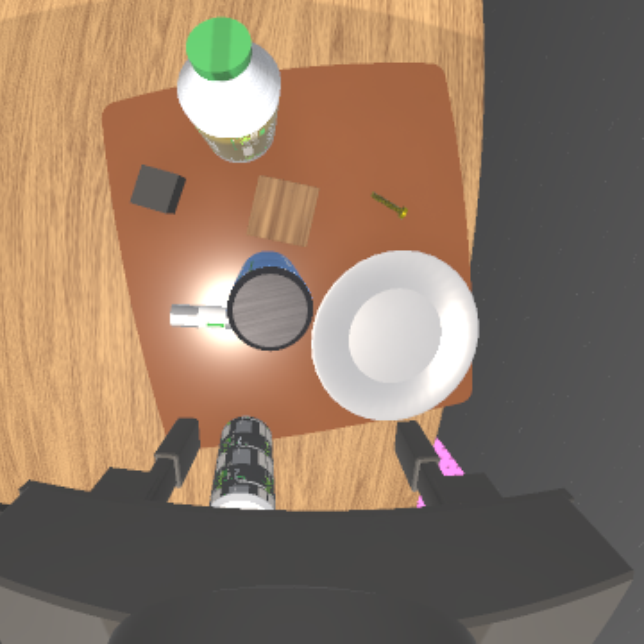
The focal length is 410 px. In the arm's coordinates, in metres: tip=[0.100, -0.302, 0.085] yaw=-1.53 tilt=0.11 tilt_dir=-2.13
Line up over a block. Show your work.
Block: at (158, 190)
Going straight down, the gripper lands at: (282, 340)
Error right in the picture ≈ -0.099 m
Error up in the picture ≈ 0.100 m
Picture right, in the arm's axes = (cos(yaw), sin(yaw)) = (cos(-1.53), sin(-1.53)) = (0.041, -0.999)
Picture up, in the arm's axes = (-sin(yaw), cos(yaw)) = (0.999, 0.041)
Move = error right × picture right + error up × picture up = -0.099 × (0.041, -0.999) + 0.100 × (0.999, 0.041) = (0.096, 0.103) m
Goal = tip + move = (0.100, -0.302) + (0.096, 0.103) = (0.196, -0.199) m
Distance to move = √(0.096² + 0.103²) = 0.141 m
Lined up before the move (within 0.02 m)? 0.141 ≥ 0.02, so no
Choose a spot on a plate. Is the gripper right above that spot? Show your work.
Plate: at (394, 335)
Going straight down, the gripper lands at: (282, 340)
Error right in the picture ≈ 0.116 m
Error up in the picture ≈ -0.037 m
Picture right, in the arm's axes = (cos(yaw), sin(yaw)) = (cos(-1.53), sin(-1.53)) = (0.041, -0.999)
Picture up, in the arm's axes = (-sin(yaw), cos(yaw)) = (0.999, 0.041)
Move = error right × picture right + error up × picture up = 0.116 × (0.041, -0.999) + (-0.037) × (0.999, 0.041) = (-0.032, -0.117) m
Goal = tip + move = (0.100, -0.302) + (-0.032, -0.117) = (0.068, -0.419) m
Distance to move = √((-0.032)² + (-0.117)²) = 0.121 m
Lined up (within 0.02 m)? 0.121 ≥ 0.02, so no
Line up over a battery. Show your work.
Battery: at (199, 317)
Going straight down, the gripper lands at: (282, 340)
Error right in the picture ≈ -0.069 m
Error up in the picture ≈ -0.012 m (measured in the arm's xy plane; from this camera angle, the point appears above the landing spot)
Picture right, in the arm's axes = (cos(yaw), sin(yaw)) = (cos(-1.53), sin(-1.53)) = (0.041, -0.999)
Picture up, in the arm's axes = (-sin(yaw), cos(yaw)) = (0.999, 0.041)
Move = error right × picture right + error up × picture up = -0.069 × (0.041, -0.999) + (-0.012) × (0.999, 0.041) = (-0.015, 0.068) m
Goal = tip + move = (0.100, -0.302) + (-0.015, 0.068) = (0.085, -0.234) m
Distance to move = √((-0.015)² + 0.068²) = 0.070 m
Lined up before the move (within 0.02 m)? 0.070 ≥ 0.02, so no
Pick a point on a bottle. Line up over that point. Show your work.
Bottle: at (233, 97)
Going straight down, the gripper lands at: (282, 340)
Error right in the picture ≈ -0.026 m
Error up in the picture ≈ 0.138 m
Picture right, in the arm's axes = (cos(yaw), sin(yaw)) = (cos(-1.53), sin(-1.53)) = (0.041, -0.999)
Picture up, in the arm's axes = (-sin(yaw), cos(yaw)) = (0.999, 0.041)
Move = error right × picture right + error up × picture up = -0.026 × (0.041, -0.999) + 0.138 × (0.999, 0.041) = (0.137, 0.032) m
Goal = tip + move = (0.100, -0.302) + (0.137, 0.032) = (0.237, -0.270) m
Distance to move = √(0.137² + 0.032²) = 0.141 m
Lined up before the move (within 0.02 m)? 0.141 ≥ 0.02, so no
